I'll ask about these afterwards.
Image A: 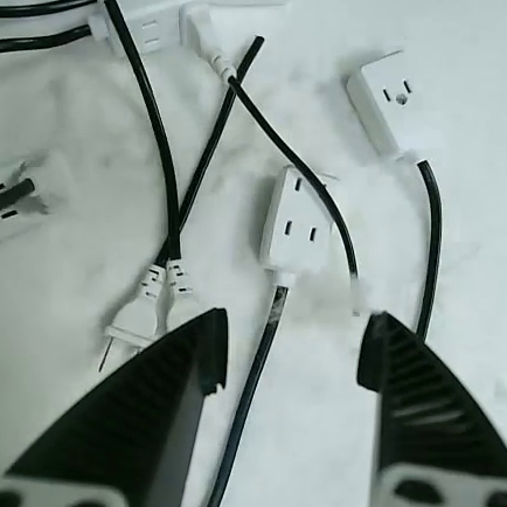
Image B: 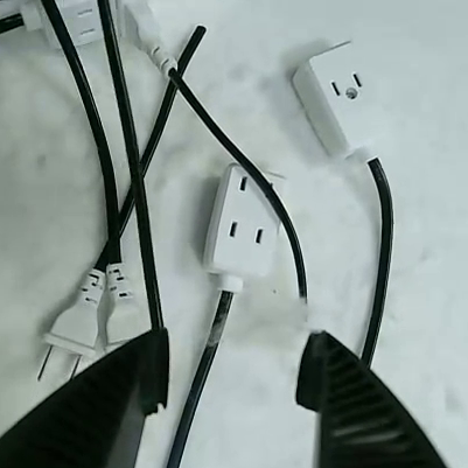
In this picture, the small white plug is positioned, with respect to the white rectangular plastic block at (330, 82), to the left.
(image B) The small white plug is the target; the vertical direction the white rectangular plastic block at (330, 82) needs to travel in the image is down.
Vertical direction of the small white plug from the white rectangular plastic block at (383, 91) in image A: down
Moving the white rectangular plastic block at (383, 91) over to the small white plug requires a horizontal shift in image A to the left.
